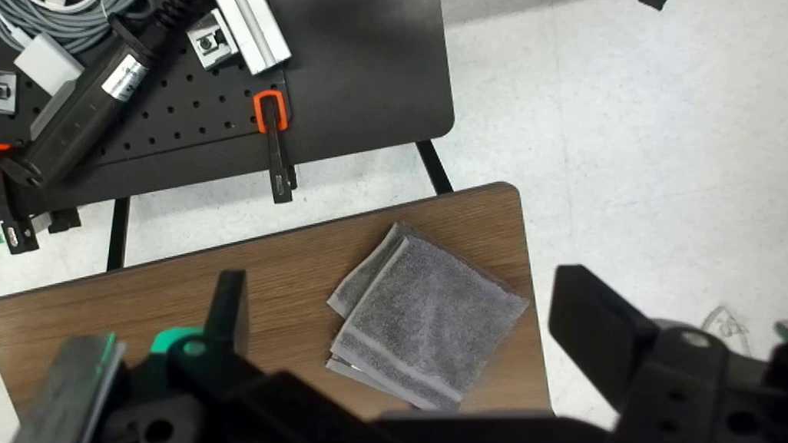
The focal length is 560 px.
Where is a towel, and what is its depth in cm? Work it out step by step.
Pixel: (430, 319)
Opposite edges: (345, 277), (481, 371)
Apparent size = sqrt((481 - 345)**2 + (371 - 277)**2) = 165 px
True size ~ 19.0 cm
Depth = focal length * true size / apparent size = 560 * 19.0 / 165 = 64.5 cm
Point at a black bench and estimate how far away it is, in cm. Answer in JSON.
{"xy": [368, 49], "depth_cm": 59.4}
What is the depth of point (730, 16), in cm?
121.6
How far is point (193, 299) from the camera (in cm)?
66.2
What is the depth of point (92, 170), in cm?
63.0
